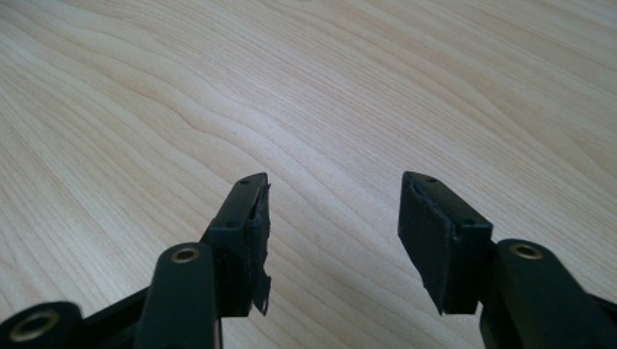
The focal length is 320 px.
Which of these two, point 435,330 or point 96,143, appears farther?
point 96,143

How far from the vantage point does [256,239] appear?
3.01 inches

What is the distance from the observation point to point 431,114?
185 mm

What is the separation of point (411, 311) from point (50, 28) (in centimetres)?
29.0

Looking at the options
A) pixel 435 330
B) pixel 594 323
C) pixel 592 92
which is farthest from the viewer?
pixel 592 92

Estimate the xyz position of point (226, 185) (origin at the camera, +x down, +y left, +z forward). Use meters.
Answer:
(0.006, 0.043, 0.166)

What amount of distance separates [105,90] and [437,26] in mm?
221

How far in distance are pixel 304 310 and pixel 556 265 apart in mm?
102

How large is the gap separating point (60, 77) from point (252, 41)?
12.4 cm

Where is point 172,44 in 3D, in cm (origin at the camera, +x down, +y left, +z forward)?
(-8.7, 9.1, 21.2)

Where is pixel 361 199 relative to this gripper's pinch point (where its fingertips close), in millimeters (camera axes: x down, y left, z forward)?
(7, -19, 50)

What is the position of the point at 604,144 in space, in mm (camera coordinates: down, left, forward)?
(-16, -165, 175)

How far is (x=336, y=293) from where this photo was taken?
0.14m

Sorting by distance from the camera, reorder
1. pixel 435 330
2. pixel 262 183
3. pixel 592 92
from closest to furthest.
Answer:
pixel 262 183 → pixel 435 330 → pixel 592 92

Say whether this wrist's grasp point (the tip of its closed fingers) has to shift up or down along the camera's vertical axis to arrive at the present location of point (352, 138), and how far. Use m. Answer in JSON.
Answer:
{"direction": "up", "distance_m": 0.026}

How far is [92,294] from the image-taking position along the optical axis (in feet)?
0.47

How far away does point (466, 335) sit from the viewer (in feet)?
0.44

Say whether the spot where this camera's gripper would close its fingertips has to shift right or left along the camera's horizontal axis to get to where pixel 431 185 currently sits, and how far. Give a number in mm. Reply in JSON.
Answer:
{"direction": "right", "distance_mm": 26}

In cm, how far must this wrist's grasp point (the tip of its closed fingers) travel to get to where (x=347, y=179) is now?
5.6

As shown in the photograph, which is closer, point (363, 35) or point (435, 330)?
point (435, 330)

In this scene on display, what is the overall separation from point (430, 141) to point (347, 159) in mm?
48

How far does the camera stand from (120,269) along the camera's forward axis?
148 mm

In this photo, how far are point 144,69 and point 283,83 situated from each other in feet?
0.30

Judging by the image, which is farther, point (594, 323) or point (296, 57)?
point (296, 57)

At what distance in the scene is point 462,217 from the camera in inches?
2.82

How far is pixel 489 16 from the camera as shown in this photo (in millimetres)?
219

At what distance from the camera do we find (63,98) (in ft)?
0.63
